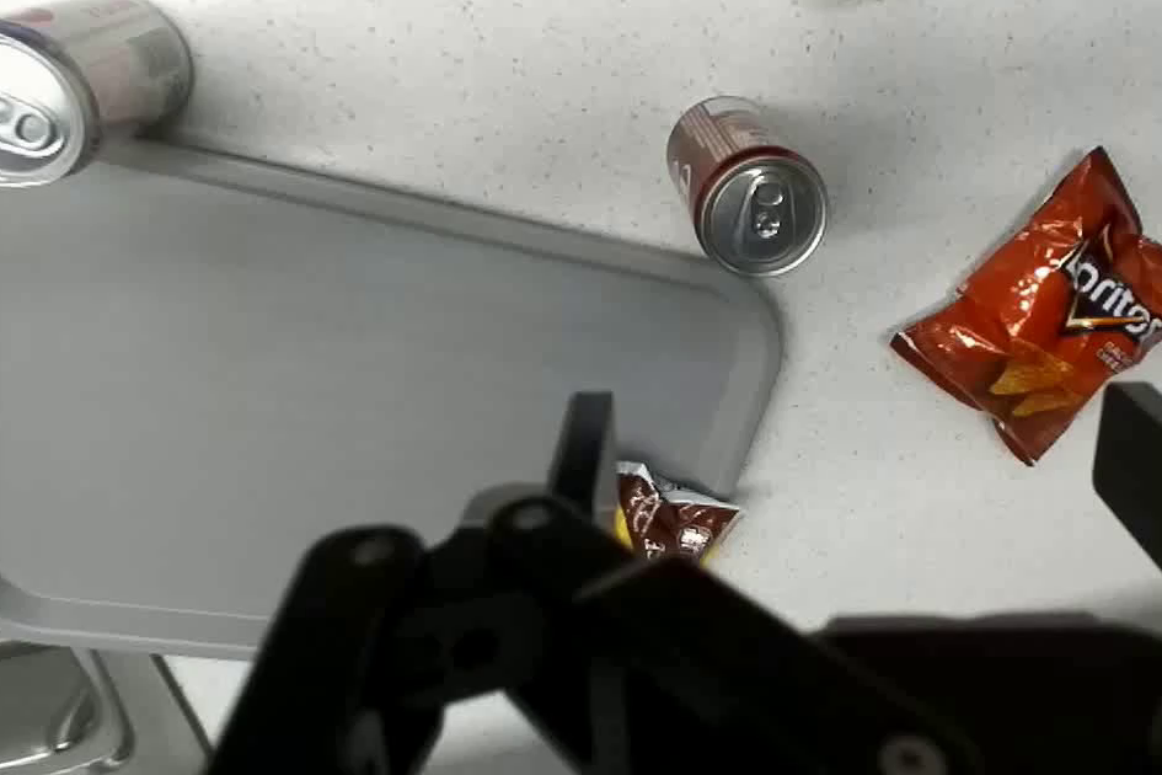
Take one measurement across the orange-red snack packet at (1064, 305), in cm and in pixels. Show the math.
Real size ≈ 13.2 cm
Opposite edges: (961, 400), (1142, 235)
Apparent size = √((1142 - 961)² + (400 - 235)²) = 245 px
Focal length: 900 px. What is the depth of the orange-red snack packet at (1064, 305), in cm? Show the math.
Distance = focal length × real size / apparent size = 900 × 13.2 / 245 = 48.5 cm
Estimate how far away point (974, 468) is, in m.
0.573
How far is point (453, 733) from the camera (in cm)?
61.7
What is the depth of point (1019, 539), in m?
0.609
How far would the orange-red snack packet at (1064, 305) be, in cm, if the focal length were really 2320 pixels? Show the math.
Distance = focal length × real size / apparent size = 2320 × 13.2 / 245 = 125.0 cm
